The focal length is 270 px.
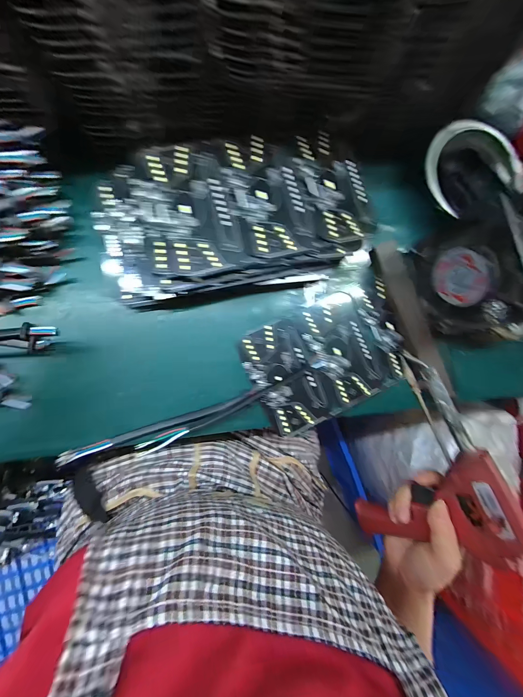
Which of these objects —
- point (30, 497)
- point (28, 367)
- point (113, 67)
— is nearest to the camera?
point (113, 67)

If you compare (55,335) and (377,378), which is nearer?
(55,335)

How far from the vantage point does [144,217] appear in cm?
26.1

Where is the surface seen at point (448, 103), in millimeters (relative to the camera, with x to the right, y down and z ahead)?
(207, -270, 292)

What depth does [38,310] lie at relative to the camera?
11.07 inches

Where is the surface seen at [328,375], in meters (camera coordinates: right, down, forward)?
(0.081, 0.033, 0.320)

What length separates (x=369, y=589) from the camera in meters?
0.228

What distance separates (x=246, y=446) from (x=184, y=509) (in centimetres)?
16.8

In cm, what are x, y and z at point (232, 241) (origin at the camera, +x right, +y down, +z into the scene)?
(-2.8, -10.7, 26.4)

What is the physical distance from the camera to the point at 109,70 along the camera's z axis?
0.734ft

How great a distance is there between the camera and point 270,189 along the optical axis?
277 millimetres

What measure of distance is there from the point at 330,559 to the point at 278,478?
152 mm

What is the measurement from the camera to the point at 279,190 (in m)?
0.279

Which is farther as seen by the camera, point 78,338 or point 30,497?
point 30,497

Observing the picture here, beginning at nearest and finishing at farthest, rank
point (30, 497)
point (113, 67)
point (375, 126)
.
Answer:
point (113, 67) < point (375, 126) < point (30, 497)

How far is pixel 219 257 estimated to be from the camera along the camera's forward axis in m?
0.261

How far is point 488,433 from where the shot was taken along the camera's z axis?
2.220ft

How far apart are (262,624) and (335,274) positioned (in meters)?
0.327

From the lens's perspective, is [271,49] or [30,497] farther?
[30,497]

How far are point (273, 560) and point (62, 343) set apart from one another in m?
0.294

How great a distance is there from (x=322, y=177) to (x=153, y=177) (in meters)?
0.176

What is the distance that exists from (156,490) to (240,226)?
31.2 cm

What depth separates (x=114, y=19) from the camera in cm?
19.5
